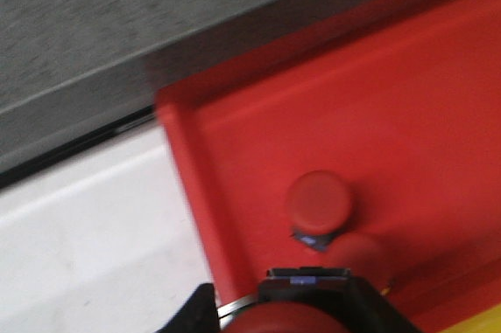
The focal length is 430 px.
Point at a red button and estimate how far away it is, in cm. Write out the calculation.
Pixel: (320, 197)
Endpoints: (286, 203), (351, 203)
Size in the image = 351 - 286 = 65 px
True size ≈ 3.7 cm
Distance from the camera = focal length * true size / size in the image = 430 * 3.7 / 65 = 24.5 cm
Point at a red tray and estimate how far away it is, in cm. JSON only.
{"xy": [431, 107], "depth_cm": 33.5}
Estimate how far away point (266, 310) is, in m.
0.093
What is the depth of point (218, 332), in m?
0.098
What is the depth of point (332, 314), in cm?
10.5
